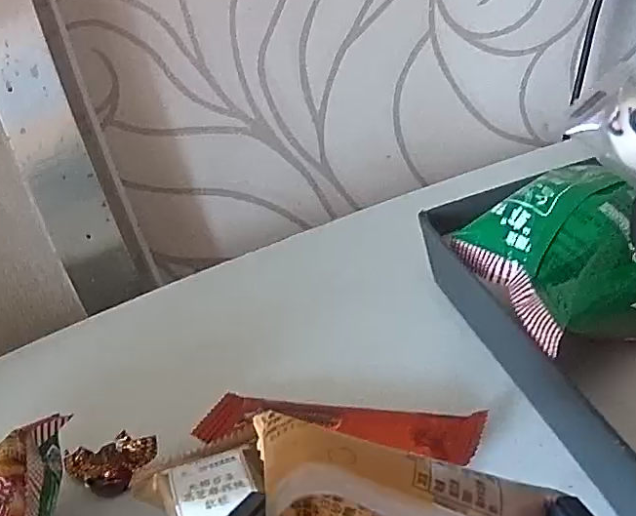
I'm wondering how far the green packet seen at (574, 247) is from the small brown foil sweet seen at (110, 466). Just about 21.1 centimeters.
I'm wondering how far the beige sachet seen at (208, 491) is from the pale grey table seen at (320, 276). Just about 19.6 centimeters.
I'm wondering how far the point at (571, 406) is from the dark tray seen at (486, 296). Just about 6.8 centimeters.
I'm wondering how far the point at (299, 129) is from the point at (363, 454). Just about 46.9 centimeters.
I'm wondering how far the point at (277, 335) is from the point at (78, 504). Just about 13.6 centimeters.
